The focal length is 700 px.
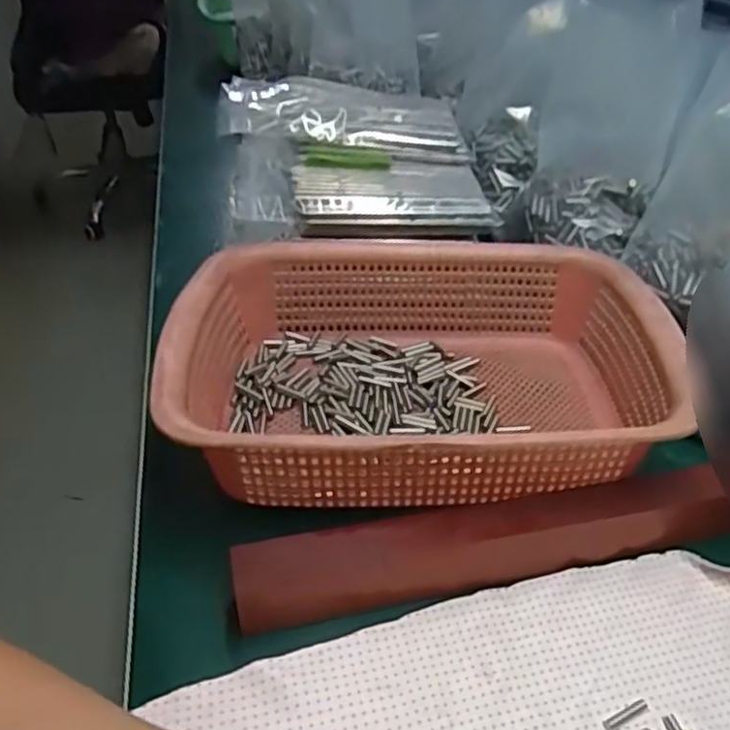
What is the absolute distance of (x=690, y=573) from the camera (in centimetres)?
36.0

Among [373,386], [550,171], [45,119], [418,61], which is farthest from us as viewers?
[45,119]

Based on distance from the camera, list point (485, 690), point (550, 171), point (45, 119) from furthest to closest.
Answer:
1. point (45, 119)
2. point (550, 171)
3. point (485, 690)

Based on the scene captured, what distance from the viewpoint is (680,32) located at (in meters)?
0.59

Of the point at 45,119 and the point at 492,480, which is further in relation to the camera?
the point at 45,119

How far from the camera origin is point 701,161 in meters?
0.50

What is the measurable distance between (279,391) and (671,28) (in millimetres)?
458

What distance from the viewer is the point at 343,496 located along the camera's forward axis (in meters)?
0.38

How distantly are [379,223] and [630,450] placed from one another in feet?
0.83

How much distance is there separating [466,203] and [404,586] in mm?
299

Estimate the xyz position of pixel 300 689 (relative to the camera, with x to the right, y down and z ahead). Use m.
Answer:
(-0.028, 0.146, 0.303)

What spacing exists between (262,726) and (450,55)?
2.415 feet

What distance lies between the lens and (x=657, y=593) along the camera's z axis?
1.150 ft

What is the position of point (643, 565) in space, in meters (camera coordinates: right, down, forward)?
(0.156, 0.113, 0.366)

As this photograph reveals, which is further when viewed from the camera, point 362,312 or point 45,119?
point 45,119

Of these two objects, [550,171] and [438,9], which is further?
[438,9]

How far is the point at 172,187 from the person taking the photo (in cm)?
75.8

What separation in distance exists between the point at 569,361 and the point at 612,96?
0.27m

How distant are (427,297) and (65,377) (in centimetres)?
154.2

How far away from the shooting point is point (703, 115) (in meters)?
0.49

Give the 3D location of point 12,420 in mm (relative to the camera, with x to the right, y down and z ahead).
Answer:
(-864, 149, 1809)

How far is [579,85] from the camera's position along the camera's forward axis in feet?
2.14

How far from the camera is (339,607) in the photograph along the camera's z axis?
338 mm
